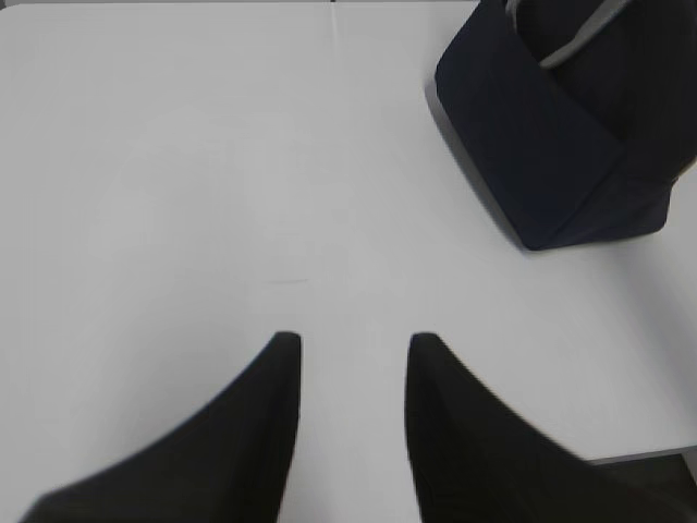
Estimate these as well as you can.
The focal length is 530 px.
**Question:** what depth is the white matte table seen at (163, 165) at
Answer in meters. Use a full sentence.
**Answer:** From the viewpoint of this photo, the white matte table seen at (163, 165) is 0.503 metres away.

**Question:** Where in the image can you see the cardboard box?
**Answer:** I can't find the cardboard box in this picture.

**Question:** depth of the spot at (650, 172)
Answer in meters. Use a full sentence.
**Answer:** The distance between the lens and the spot at (650, 172) is 0.374 metres.

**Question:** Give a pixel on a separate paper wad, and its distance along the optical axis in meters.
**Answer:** I don't see the separate paper wad anywhere in the frame.

